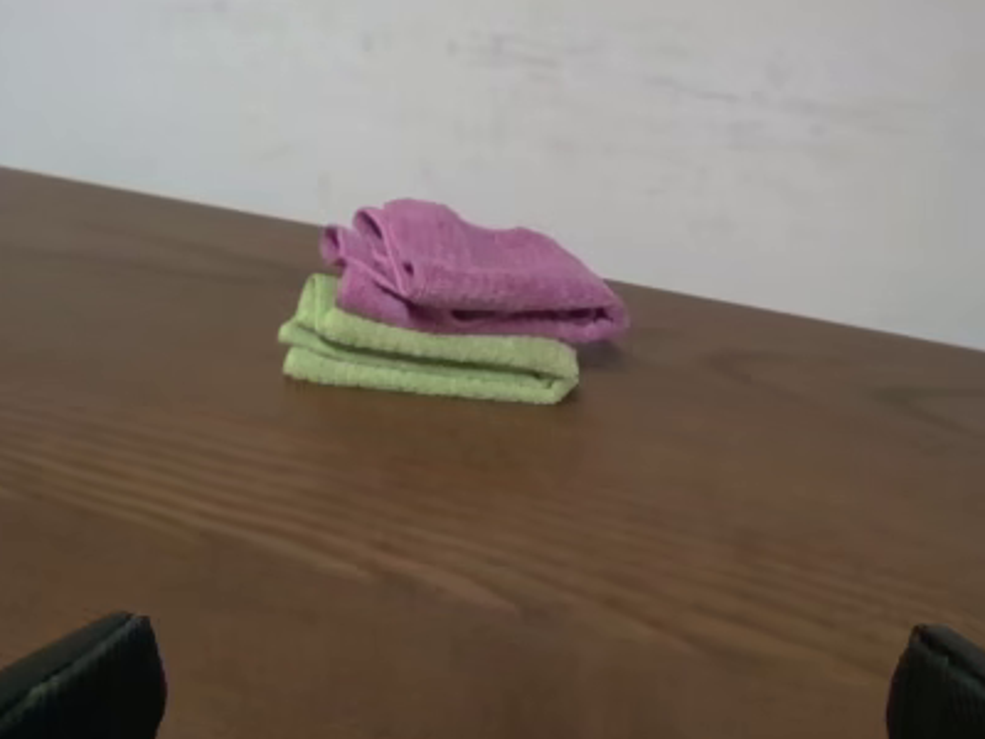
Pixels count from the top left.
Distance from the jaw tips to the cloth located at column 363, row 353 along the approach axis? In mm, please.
328 millimetres

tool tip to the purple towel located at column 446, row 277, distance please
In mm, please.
339 millimetres

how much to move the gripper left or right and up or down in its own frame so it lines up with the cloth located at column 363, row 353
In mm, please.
Left 87 millimetres, then down 108 millimetres

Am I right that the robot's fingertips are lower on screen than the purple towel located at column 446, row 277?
Yes

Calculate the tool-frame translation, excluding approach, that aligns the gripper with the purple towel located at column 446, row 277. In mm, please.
Left 39 millimetres, then down 65 millimetres

